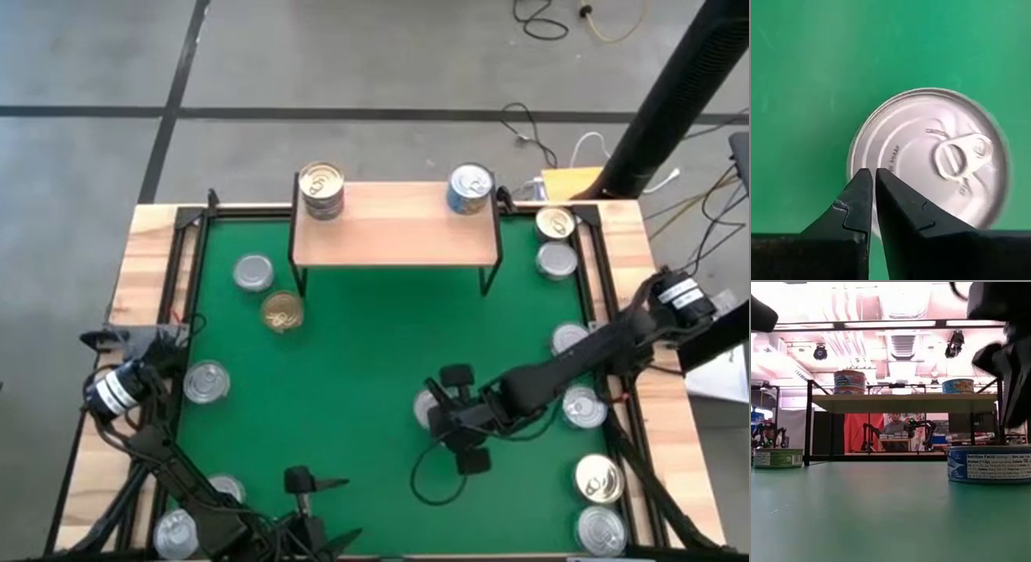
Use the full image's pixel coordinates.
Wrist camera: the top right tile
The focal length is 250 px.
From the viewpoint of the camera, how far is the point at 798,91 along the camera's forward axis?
14.9 cm

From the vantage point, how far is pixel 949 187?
133mm

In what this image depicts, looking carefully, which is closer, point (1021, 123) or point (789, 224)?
point (789, 224)

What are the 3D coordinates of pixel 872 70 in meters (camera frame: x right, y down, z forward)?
(-0.012, -0.045, 0.162)

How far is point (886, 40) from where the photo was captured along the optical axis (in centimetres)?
16.6

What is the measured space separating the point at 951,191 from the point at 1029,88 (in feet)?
0.349

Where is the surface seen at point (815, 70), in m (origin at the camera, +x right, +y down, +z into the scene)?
(-0.047, -0.044, 0.153)

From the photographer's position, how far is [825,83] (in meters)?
0.154

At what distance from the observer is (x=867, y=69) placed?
6.36 inches

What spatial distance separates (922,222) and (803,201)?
10.3 centimetres

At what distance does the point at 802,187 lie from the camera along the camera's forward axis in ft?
0.479

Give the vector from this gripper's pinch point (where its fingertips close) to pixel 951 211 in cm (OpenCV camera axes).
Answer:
(3.6, 1.7, 2.3)

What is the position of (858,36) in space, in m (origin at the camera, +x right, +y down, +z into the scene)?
(-0.021, -0.067, 0.162)

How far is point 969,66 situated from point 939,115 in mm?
65

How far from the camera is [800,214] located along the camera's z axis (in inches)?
5.69

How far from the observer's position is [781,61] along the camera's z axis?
0.148 m

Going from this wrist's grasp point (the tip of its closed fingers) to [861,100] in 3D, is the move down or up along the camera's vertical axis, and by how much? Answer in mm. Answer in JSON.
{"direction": "up", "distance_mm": 44}

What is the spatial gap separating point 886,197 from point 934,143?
5.7 centimetres

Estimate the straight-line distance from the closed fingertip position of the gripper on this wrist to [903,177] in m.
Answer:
0.021

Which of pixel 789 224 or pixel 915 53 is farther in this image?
pixel 915 53

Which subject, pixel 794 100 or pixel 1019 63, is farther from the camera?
pixel 1019 63

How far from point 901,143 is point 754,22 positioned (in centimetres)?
11.8

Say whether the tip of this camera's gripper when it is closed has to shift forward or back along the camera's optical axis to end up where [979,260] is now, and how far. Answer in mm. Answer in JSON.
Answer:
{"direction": "back", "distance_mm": 71}

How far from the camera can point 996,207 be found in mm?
146

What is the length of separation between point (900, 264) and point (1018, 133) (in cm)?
14.6
